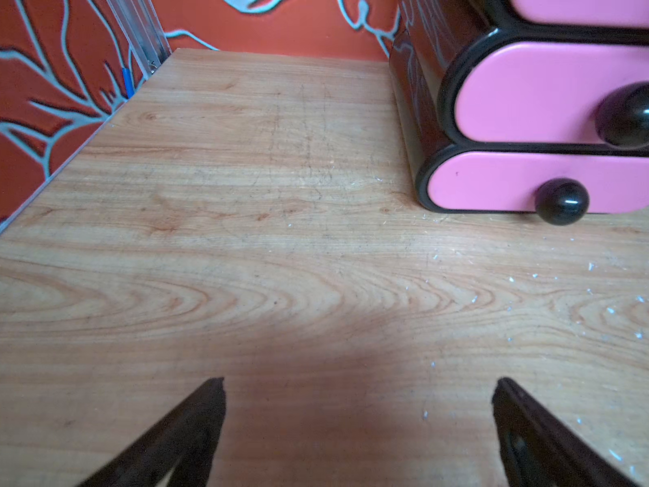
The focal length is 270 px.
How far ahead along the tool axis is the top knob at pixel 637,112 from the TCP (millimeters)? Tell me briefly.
Roughly 83mm ahead of the tips.

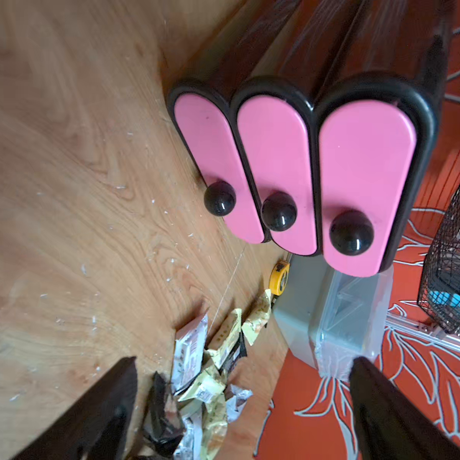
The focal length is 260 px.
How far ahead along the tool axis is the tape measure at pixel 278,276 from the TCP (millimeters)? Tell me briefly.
Roughly 350mm ahead of the tips.

